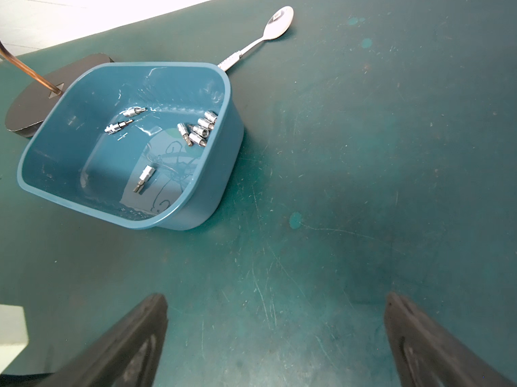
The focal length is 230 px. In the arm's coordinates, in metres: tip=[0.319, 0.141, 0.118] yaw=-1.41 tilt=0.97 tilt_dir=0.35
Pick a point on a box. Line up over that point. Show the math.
Box: pixel (221, 177)
Where the gripper would land: (303, 309)
Error right in the image: about -0.072 m
Error up in the image: about 0.110 m
Image right, in the arm's axes = (cos(yaw), sin(yaw)) = (cos(-1.41), sin(-1.41)) = (0.160, -0.987)
Image up, in the arm's axes = (-sin(yaw), cos(yaw)) = (0.987, 0.160)
Move = error right * image right + error up * image up = -0.072 * (0.160, -0.987) + 0.110 * (0.987, 0.160) = (0.097, 0.089) m
New position = tip + move = (0.319, 0.141) + (0.097, 0.089) = (0.416, 0.230) m
Distance to move = sqrt(0.097^2 + 0.089^2) = 0.132 m
Lined up before the move (within 0.02 m)? 0.132 >= 0.02, so no
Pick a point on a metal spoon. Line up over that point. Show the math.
Metal spoon: pixel (267, 33)
Where the gripper would land: (303, 309)
Error right in the image: about -0.029 m
Error up in the image: about 0.331 m
Image right, in the arm's axes = (cos(yaw), sin(yaw)) = (cos(-1.41), sin(-1.41)) = (0.160, -0.987)
Image up, in the arm's axes = (-sin(yaw), cos(yaw)) = (0.987, 0.160)
Move = error right * image right + error up * image up = -0.029 * (0.160, -0.987) + 0.331 * (0.987, 0.160) = (0.322, 0.082) m
New position = tip + move = (0.319, 0.141) + (0.322, 0.082) = (0.641, 0.223) m
Distance to move = sqrt(0.322^2 + 0.082^2) = 0.332 m
Lined up before the move (within 0.02 m)? 0.332 >= 0.02, so no
